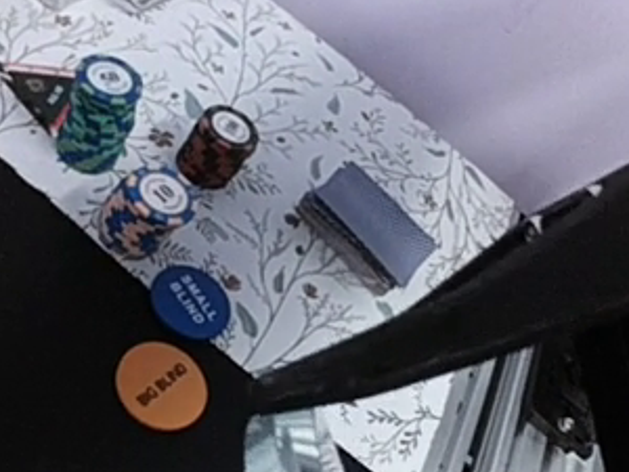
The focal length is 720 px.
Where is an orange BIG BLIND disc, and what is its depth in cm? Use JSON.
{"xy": [162, 384], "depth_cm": 34.7}
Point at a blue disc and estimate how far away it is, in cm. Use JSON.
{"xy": [189, 303], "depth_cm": 38.6}
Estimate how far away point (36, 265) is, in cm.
34.5
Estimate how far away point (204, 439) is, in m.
0.347
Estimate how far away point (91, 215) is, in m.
0.386
